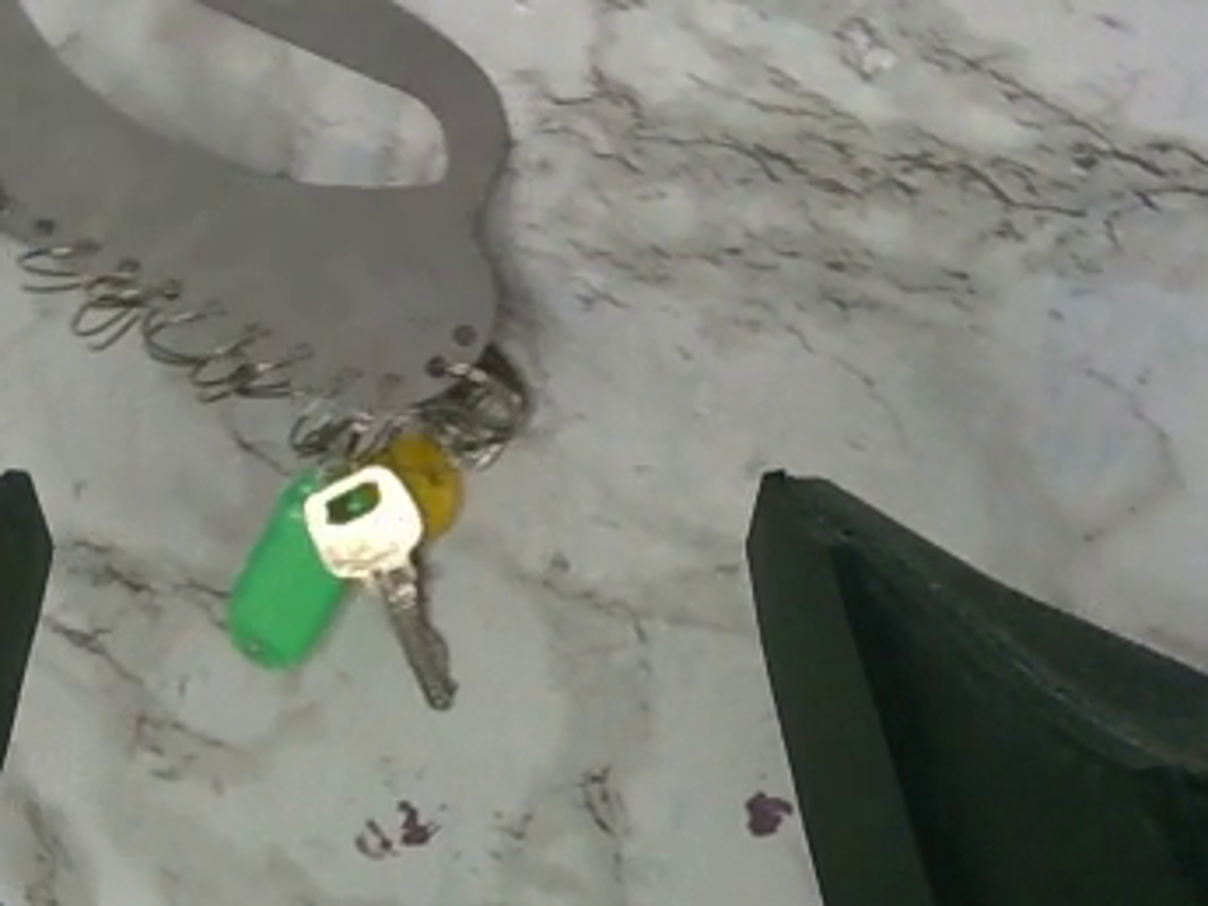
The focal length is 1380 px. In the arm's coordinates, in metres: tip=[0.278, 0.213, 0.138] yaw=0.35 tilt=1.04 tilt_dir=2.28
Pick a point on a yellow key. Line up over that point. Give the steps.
Yellow key: at (425, 470)
Spot straight below the gripper: (759, 471)
Gap right in the picture ≈ -0.069 m
Gap up in the picture ≈ 0.000 m
Picture right, in the arm's axes = (cos(yaw), sin(yaw)) = (cos(0.35), sin(0.35)) = (0.939, 0.343)
Picture up, in the arm's axes = (-sin(yaw), cos(yaw)) = (-0.343, 0.939)
Move = gap right * picture right + gap up * picture up = -0.069 * (0.939, 0.343) + 0.000 * (-0.343, 0.939) = (-0.065, -0.024) m
Goal = tip + move = (0.278, 0.213) + (-0.065, -0.024) = (0.213, 0.189) m
Distance to move = sqrt((-0.065)^2 + (-0.024)^2) = 0.069 m
Lined up before the move (within 0.02 m)? 0.069 >= 0.02, so no
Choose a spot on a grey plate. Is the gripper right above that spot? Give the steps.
Grey plate: at (365, 285)
Spot straight below the gripper: (759, 471)
Gap right in the picture ≈ -0.069 m
Gap up in the picture ≈ 0.037 m
Picture right, in the arm's axes = (cos(yaw), sin(yaw)) = (cos(0.35), sin(0.35)) = (0.939, 0.343)
Picture up, in the arm's axes = (-sin(yaw), cos(yaw)) = (-0.343, 0.939)
Move = gap right * picture right + gap up * picture up = -0.069 * (0.939, 0.343) + 0.037 * (-0.343, 0.939) = (-0.077, 0.011) m
Goal = tip + move = (0.278, 0.213) + (-0.077, 0.011) = (0.201, 0.224) m
Distance to move = sqrt((-0.077)^2 + 0.011^2) = 0.078 m
Lined up (within 0.02 m)? 0.078 >= 0.02, so no
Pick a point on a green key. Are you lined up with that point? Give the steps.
Green key: at (285, 599)
Spot straight below the gripper: (759, 471)
Gap right in the picture ≈ -0.105 m
Gap up in the picture ≈ -0.029 m
Picture right, in the arm's axes = (cos(yaw), sin(yaw)) = (cos(0.35), sin(0.35)) = (0.939, 0.343)
Picture up, in the arm's axes = (-sin(yaw), cos(yaw)) = (-0.343, 0.939)
Move = gap right * picture right + gap up * picture up = -0.105 * (0.939, 0.343) + (-0.029) * (-0.343, 0.939) = (-0.089, -0.063) m
Goal = tip + move = (0.278, 0.213) + (-0.089, -0.063) = (0.189, 0.150) m
Distance to move = sqrt((-0.089)^2 + (-0.063)^2) = 0.109 m
Lined up (within 0.02 m)? 0.109 >= 0.02, so no
